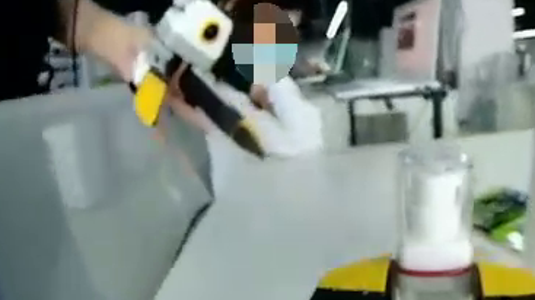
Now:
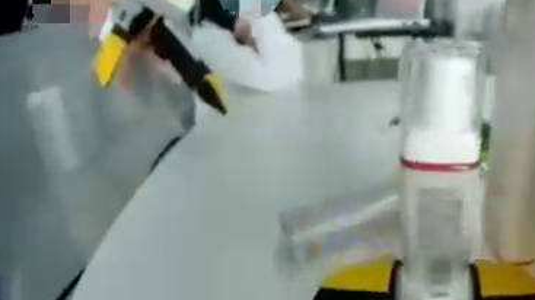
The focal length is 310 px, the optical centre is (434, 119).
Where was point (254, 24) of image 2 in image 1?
[270, 89]
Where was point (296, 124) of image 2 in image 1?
[322, 196]
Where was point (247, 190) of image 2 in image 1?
[287, 267]
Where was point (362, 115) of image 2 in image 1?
[384, 186]
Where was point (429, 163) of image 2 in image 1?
moved
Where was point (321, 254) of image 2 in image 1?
out of view
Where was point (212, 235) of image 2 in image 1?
out of view
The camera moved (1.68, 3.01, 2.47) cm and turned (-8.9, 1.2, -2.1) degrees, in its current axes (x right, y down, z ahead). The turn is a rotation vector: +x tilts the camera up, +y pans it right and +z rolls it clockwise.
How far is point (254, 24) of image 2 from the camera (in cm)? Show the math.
Same point in image 1: (270, 89)
Lens distortion: too large to triangulate
Depth by eye ≈ 57.2 cm
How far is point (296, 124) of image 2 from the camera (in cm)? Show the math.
Same point in image 1: (322, 196)
Lens distortion: too large to triangulate
Depth by eye ≈ 37.9 cm
